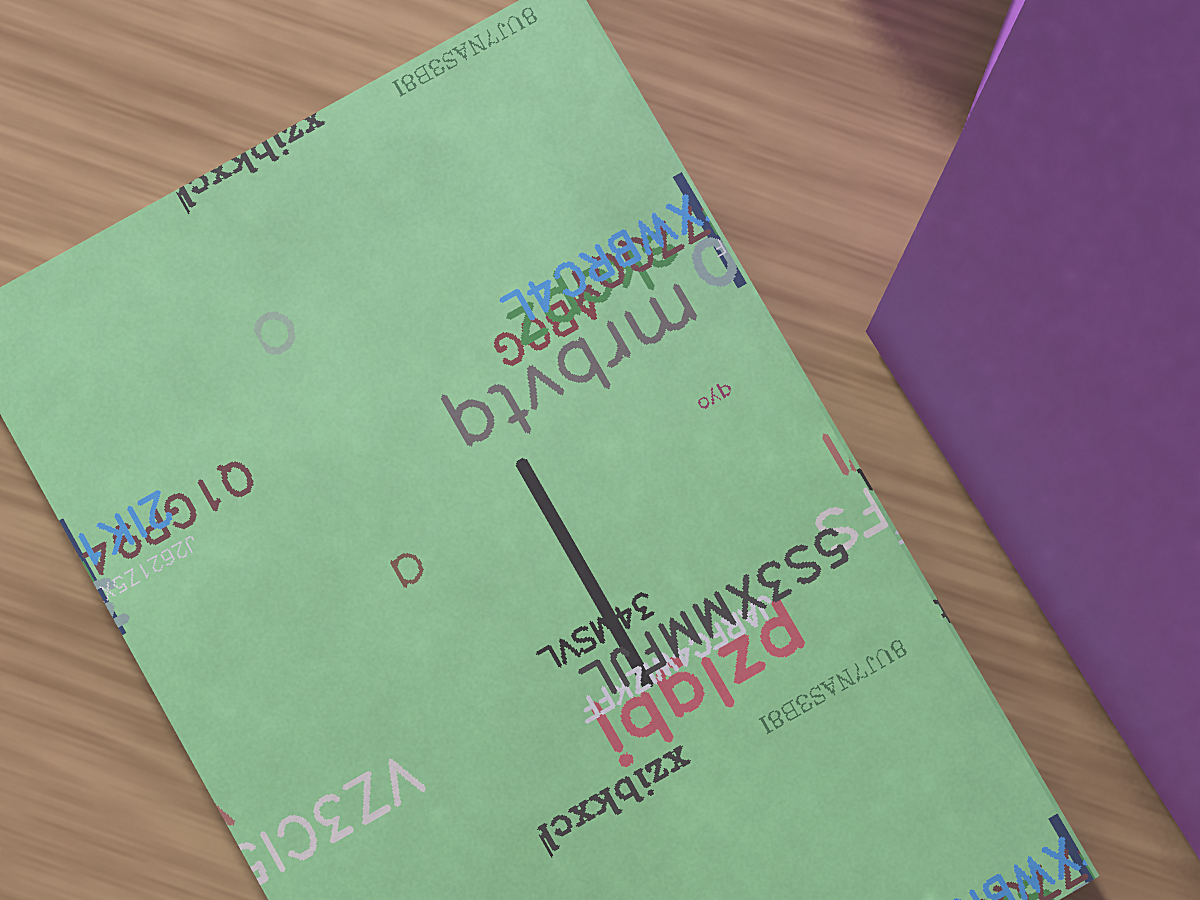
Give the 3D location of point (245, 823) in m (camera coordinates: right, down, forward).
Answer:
(-0.065, 0.069, 0.604)

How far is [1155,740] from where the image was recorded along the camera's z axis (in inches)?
23.03

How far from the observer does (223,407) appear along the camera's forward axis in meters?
0.614

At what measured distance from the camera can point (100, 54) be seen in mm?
635

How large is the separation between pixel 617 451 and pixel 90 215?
0.369ft

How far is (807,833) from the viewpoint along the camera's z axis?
604 millimetres

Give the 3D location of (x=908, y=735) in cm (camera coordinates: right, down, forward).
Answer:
(5.7, 5.3, 60.6)

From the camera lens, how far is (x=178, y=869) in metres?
0.614

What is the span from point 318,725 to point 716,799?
7.5 cm

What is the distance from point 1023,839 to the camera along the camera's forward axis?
60.4 centimetres

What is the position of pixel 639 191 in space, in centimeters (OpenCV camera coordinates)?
(0.7, -4.9, 62.0)

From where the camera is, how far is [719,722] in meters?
0.606

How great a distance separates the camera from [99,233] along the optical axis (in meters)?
0.619

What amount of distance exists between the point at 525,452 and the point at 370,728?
5.9 cm

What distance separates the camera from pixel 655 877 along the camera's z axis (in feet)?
1.977

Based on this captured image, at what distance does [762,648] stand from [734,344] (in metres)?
0.057

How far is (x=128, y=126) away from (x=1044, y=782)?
0.706 feet

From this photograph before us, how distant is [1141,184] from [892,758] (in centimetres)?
23.2
